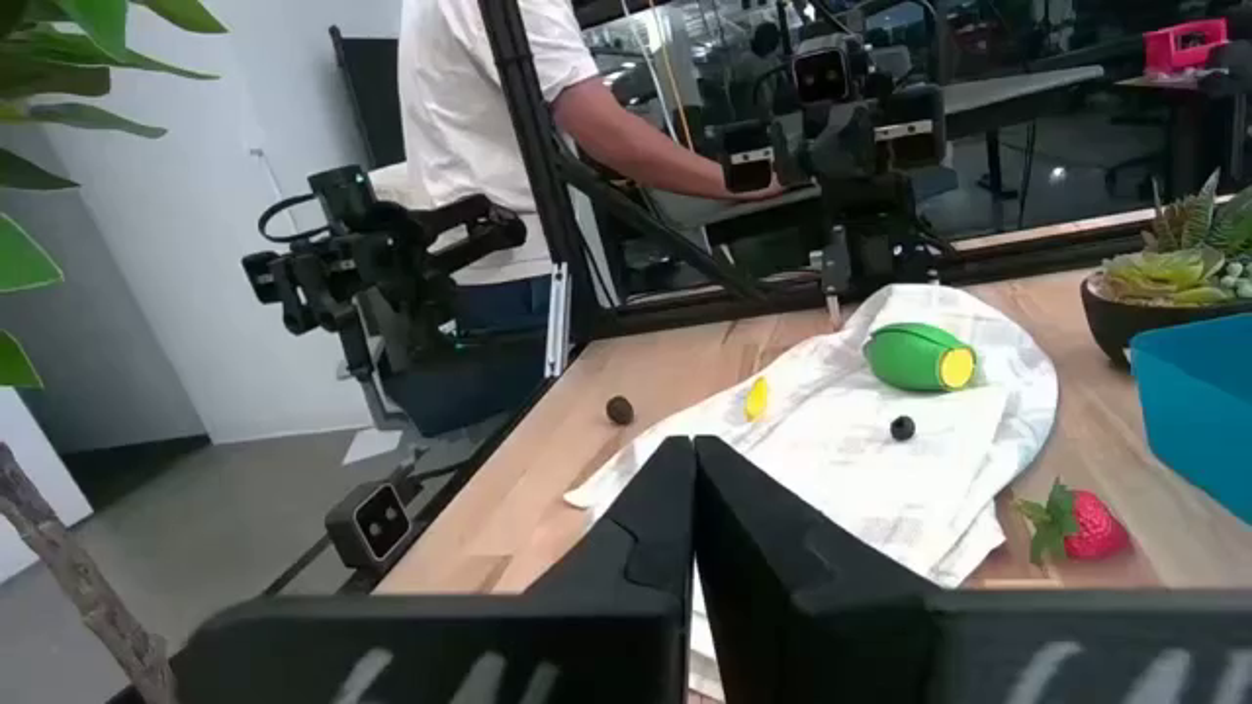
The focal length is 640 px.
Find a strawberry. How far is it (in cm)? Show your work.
Position in the image: (1080, 530)
Edges: (1060, 481), (1082, 558)
Apparent size = √((1082 - 1060)² + (558 - 481)²) = 80 px
Real size ≈ 3.6 cm
Distance from the camera = focal length × real size / apparent size = 640 × 3.6 / 80 = 28.8 cm
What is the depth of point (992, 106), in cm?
108.9
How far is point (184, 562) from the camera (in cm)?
240.4
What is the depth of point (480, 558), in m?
0.44
